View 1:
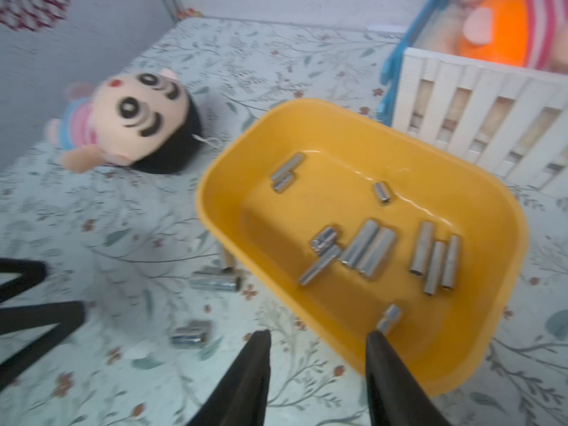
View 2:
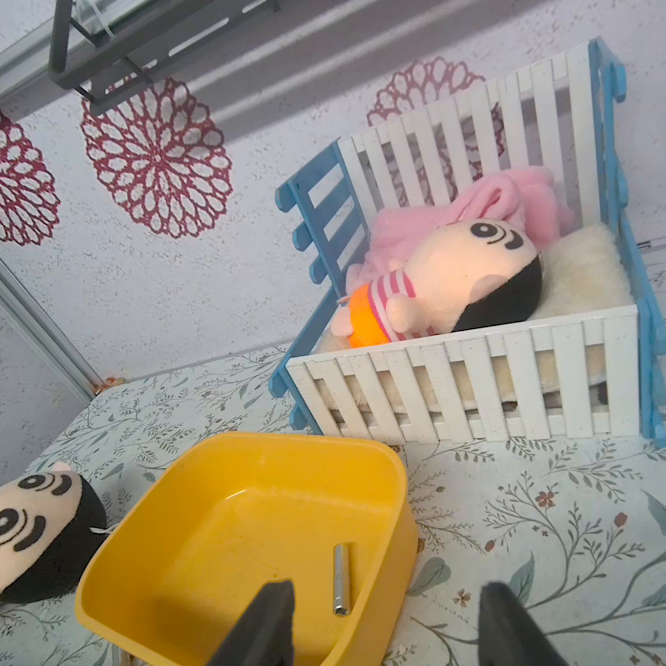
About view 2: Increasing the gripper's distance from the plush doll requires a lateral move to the right.
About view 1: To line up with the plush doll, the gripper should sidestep left.
